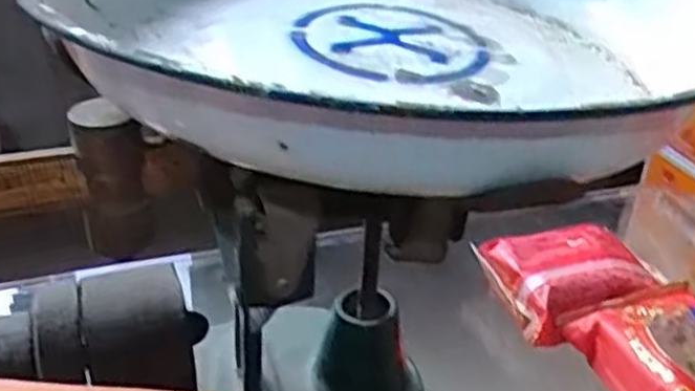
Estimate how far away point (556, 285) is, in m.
0.513
